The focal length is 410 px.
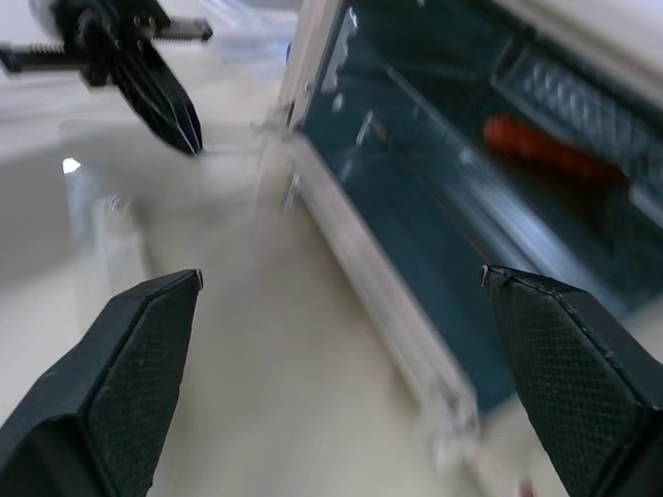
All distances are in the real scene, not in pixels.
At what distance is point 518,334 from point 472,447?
0.143 metres

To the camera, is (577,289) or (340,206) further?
(340,206)

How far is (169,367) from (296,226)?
0.226 metres

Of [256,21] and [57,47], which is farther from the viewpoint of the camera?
[256,21]

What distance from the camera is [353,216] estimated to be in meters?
0.258

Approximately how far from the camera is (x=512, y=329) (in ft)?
0.294

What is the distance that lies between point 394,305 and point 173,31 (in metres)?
0.220

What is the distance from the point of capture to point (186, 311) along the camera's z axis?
92mm

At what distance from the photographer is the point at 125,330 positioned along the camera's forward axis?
6.7 cm

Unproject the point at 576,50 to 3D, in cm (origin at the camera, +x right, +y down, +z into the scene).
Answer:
(8.6, -6.8, 13.9)

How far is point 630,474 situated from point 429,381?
0.156m

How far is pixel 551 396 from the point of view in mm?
74

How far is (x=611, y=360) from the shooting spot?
6.1cm

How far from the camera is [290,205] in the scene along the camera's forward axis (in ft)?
1.040

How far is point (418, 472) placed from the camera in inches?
7.78

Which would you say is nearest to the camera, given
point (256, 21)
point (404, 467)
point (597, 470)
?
point (597, 470)

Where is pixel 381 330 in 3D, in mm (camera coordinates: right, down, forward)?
(33, 50, 244)
